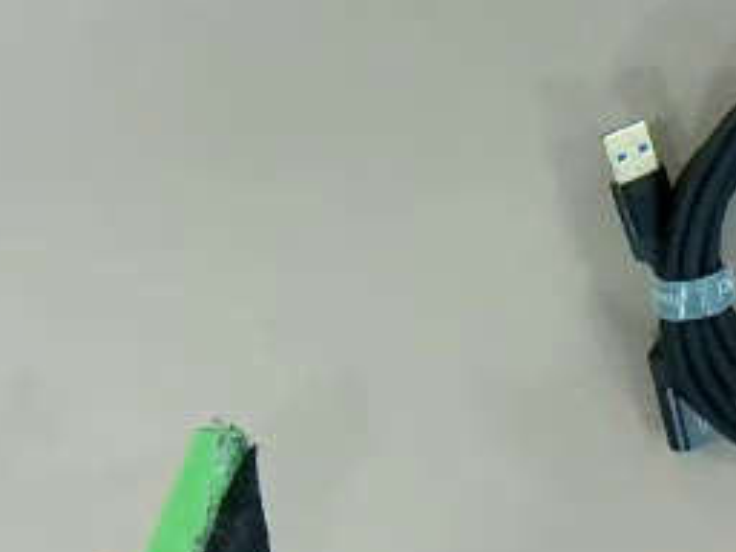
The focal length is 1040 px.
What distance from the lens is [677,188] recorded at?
24.6cm

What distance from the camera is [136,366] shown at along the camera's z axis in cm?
30.1

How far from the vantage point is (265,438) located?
30.3 centimetres

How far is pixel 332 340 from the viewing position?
0.953 feet

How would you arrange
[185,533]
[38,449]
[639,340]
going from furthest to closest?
[38,449] → [639,340] → [185,533]

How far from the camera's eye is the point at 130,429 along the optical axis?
0.309m

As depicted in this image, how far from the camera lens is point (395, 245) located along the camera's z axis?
0.914 ft

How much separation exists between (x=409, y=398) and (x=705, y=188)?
0.338 ft

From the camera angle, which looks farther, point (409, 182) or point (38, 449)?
point (38, 449)

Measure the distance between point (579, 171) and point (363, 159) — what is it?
0.056m

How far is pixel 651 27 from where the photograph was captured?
251 millimetres

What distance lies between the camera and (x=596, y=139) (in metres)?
0.262

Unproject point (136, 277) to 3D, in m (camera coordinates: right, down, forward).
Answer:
(-0.065, 0.001, 0.292)

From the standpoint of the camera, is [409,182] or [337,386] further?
[337,386]

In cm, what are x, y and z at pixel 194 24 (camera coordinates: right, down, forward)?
(-4.6, -6.4, 26.6)

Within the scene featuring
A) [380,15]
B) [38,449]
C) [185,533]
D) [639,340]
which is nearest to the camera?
[185,533]

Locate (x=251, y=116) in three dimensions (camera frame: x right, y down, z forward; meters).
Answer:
(-0.031, -0.041, 0.272)

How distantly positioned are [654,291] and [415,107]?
0.076 metres

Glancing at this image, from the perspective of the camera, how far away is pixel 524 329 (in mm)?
282

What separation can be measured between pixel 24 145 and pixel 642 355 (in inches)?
7.13

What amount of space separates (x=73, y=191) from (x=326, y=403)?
0.093 m

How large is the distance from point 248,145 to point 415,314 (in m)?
0.064

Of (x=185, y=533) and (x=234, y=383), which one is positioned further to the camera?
(x=234, y=383)
